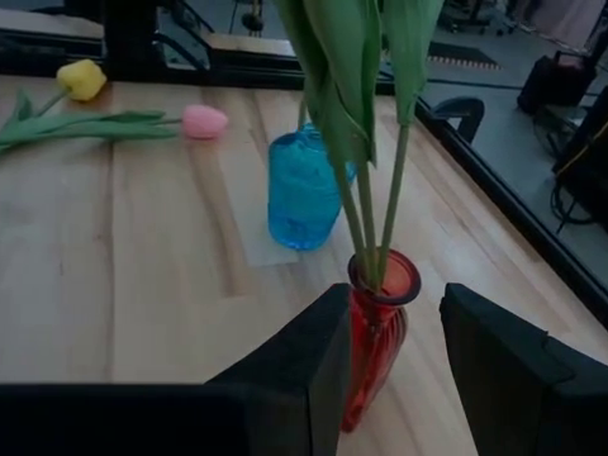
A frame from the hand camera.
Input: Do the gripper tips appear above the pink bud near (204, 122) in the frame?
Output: no
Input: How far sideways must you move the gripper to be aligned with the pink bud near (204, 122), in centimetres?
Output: left by 17.3 centimetres
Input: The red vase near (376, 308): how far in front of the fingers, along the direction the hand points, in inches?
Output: 3.0 inches
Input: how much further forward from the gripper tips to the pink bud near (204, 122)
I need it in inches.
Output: 13.2 inches
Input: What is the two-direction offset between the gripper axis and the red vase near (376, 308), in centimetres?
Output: left by 0.4 centimetres; down by 4.9 centimetres
